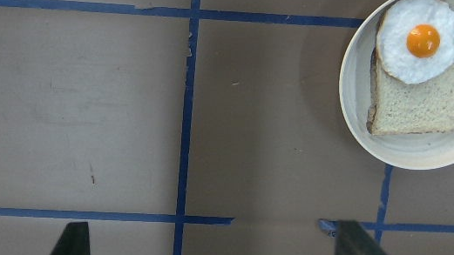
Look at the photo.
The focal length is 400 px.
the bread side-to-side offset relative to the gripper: 23 cm to the right
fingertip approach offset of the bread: 28 cm
